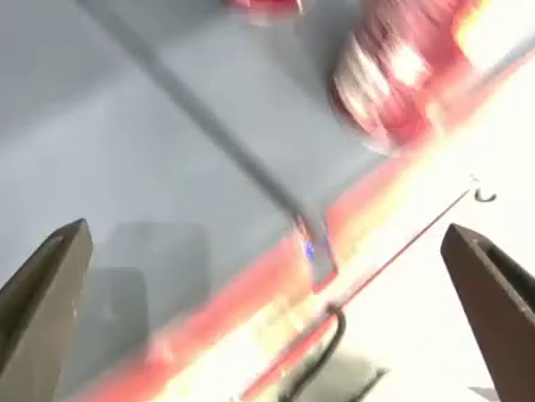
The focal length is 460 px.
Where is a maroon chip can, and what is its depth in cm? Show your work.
Position in the image: (400, 61)
Edges: (352, 34), (450, 81)
Size in the image = √((450 − 352)² + (81 − 34)²) = 109 px
True size ≈ 5.2 cm
Distance from the camera = focal length × true size / size in the image = 460 × 5.2 / 109 = 21.9 cm
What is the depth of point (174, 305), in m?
0.218
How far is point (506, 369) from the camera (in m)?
0.098
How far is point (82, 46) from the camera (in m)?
0.277
